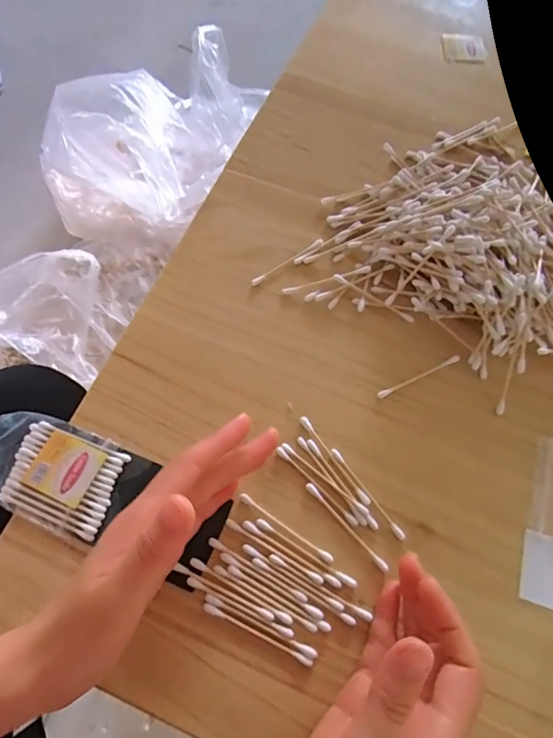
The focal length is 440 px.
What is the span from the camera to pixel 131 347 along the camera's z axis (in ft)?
1.100

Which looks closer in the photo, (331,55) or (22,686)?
(22,686)

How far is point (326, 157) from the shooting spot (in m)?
0.408

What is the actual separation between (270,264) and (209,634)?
0.268 metres

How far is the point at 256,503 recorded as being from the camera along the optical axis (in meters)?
0.292

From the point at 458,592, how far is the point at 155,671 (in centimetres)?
19.0

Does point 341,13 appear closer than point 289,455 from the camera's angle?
No

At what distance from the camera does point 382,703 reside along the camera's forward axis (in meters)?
0.184

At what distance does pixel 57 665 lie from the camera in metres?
0.194

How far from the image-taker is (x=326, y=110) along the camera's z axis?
0.418 m

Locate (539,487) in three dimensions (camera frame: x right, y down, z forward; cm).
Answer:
(17.9, 8.0, 29.9)

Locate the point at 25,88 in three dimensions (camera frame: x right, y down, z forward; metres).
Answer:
(-0.650, -0.726, 1.139)

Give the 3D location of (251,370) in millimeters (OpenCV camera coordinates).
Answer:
(-19, 1, 330)

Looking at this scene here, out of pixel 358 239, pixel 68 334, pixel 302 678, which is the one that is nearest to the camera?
pixel 302 678

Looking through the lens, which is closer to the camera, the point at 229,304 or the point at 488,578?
the point at 488,578

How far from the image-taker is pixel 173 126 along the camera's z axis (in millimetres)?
789

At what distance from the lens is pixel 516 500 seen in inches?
11.68

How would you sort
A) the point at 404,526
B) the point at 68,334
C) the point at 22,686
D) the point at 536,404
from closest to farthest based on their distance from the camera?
the point at 22,686 < the point at 404,526 < the point at 536,404 < the point at 68,334

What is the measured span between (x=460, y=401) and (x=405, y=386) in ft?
0.135

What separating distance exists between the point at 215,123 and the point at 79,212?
31.6 cm

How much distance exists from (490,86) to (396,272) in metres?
0.252

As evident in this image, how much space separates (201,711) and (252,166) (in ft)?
1.339

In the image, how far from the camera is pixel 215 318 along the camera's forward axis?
343 millimetres
